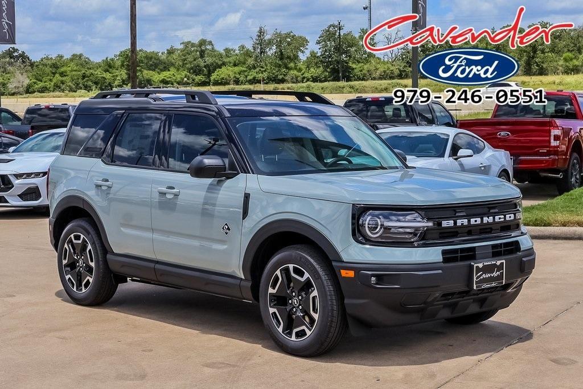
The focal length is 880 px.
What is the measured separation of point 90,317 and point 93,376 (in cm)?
186

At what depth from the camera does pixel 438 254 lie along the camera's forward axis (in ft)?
18.7

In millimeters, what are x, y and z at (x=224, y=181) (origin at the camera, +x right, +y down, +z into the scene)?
(-506, -94, 6582)

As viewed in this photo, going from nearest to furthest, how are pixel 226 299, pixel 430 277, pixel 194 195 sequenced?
pixel 430 277
pixel 194 195
pixel 226 299

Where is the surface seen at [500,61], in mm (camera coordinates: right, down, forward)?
(6732, -4280, 28297)

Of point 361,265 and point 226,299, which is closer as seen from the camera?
point 361,265

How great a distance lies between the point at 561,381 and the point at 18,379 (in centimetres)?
344

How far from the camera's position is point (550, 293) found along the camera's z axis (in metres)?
8.16

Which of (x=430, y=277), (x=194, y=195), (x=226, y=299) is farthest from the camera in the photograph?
(x=226, y=299)

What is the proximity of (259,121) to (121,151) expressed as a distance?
58.2 inches

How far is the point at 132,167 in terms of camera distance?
746 cm

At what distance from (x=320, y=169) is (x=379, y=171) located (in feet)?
1.62

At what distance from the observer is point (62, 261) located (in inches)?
318

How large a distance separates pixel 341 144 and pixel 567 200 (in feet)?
27.1

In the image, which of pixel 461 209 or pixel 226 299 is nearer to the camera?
pixel 461 209

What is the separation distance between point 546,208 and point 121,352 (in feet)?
28.3

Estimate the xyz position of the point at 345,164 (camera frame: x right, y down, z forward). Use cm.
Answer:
(42, -24, 683)

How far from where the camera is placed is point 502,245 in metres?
6.10

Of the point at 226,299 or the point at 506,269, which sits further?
the point at 226,299

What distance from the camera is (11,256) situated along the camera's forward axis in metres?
10.8

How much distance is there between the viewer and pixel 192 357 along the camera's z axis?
242 inches

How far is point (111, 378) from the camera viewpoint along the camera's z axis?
565cm

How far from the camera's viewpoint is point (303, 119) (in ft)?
23.2
